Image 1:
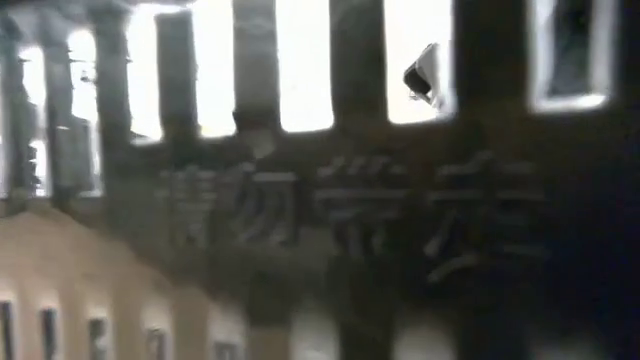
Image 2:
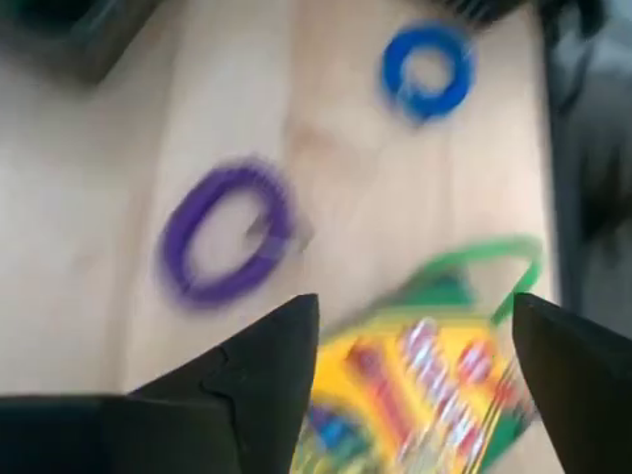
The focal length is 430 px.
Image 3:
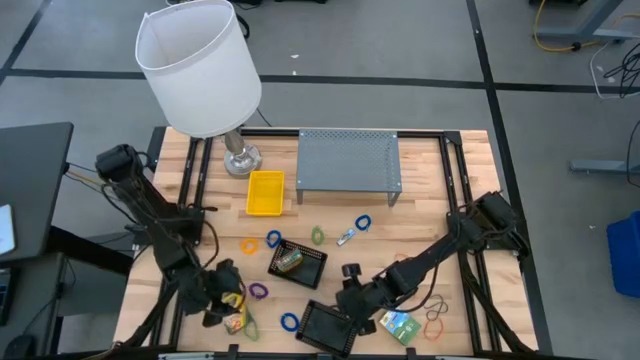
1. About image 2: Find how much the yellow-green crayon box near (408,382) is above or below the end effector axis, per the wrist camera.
Go 4.7 centimeters down.
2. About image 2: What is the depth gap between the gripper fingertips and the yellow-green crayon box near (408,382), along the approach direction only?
That'd be 3.3 centimeters.
